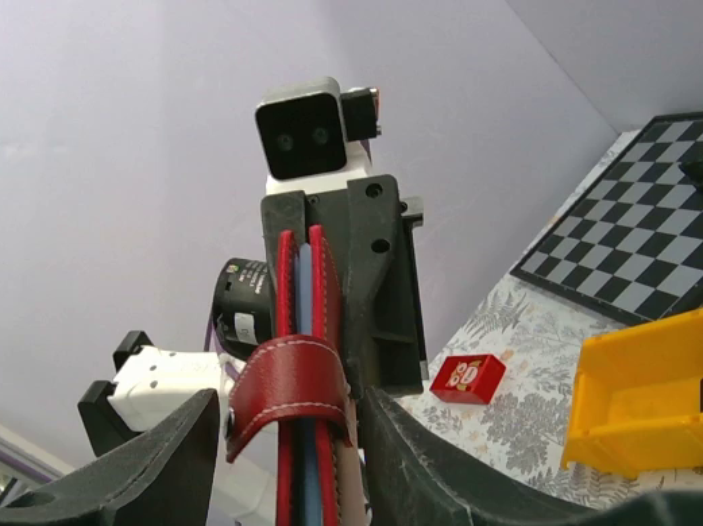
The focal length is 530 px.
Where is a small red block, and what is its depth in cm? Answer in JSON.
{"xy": [470, 378], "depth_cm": 75.1}
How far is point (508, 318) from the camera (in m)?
0.813
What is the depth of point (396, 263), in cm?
23.9
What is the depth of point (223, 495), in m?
0.549
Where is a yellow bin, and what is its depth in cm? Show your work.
Location: (649, 391)
Edges: (643, 325), (643, 470)
Span in pixels = 470 - 325 = 145 px
Real span ≈ 13.4 cm
Distance from the camera = focal length × real span / span in pixels = 530 × 13.4 / 145 = 49.0 cm
